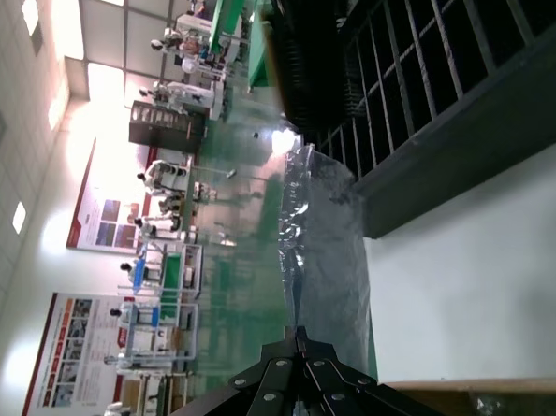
(1) need distance the spot at <149, 18> to the spot at <199, 388>
[meters]
Solution: 6.5 meters
(2) distance from the spot at <461, 250> to the spot at <129, 303>, in meters?
Solution: 6.7 meters
(3) Please tell me the depth of the spot at <388, 133> as seen from the camera. [meters]
Solution: 0.5 meters
(4) For this image, is the spot at <82, 267> less than 20 meters away from the camera? (yes/no)
Solution: Yes
(5) Between the spot at <461, 250> and the spot at <129, 303>, which is nearer the lens?
Solution: The spot at <461, 250>
(6) Could you estimate how far the spot at <149, 18> is from the camera, in meters?
Solution: 6.8 meters
(7) Let me know the depth of the spot at <199, 388>. [meters]
Solution: 5.5 meters
(8) The spot at <388, 133> to the spot at <67, 7>, how far, in meters?
Solution: 8.1 meters
